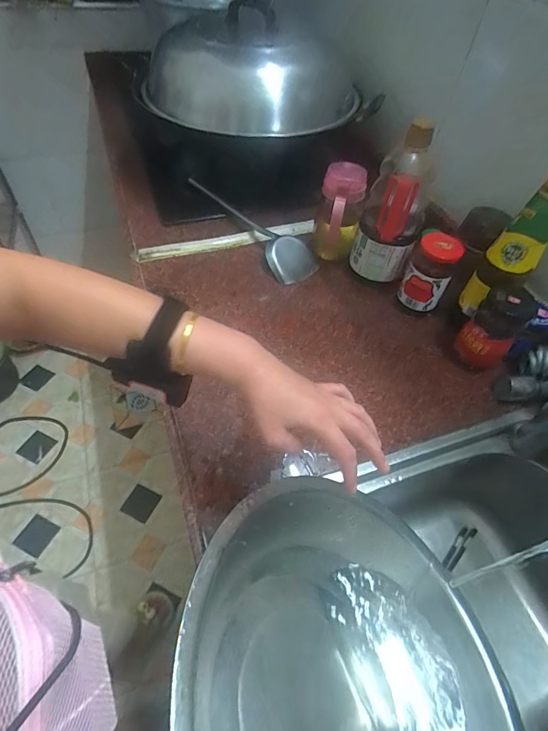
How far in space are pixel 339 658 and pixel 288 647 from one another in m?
0.062

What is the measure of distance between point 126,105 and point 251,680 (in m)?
1.355

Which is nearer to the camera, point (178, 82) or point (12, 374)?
point (178, 82)

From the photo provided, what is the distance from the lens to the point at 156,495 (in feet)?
4.136

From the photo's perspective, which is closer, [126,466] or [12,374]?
[126,466]

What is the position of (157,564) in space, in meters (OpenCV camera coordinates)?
(-0.341, 0.584, 1.132)

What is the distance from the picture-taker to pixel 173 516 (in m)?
1.215

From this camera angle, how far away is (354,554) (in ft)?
1.391

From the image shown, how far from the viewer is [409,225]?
24.90 inches

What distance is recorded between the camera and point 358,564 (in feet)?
1.462

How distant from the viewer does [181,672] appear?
0.227 meters

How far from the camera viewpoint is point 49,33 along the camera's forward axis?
1.144 meters

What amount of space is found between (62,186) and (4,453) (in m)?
0.981

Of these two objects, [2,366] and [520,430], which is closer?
[520,430]

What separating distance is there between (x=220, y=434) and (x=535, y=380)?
18.30 inches

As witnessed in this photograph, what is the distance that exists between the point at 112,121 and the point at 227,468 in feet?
3.799

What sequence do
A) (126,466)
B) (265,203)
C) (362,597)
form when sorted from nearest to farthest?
(362,597) < (265,203) < (126,466)

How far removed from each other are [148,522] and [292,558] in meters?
0.937

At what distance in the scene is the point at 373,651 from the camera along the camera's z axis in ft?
1.329

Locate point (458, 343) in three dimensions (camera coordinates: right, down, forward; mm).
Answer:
(289, -35, 604)

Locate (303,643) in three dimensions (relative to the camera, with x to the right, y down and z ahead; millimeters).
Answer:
(30, 275, 383)

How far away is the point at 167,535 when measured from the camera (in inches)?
46.37

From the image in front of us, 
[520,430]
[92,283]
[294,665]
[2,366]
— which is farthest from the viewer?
[2,366]
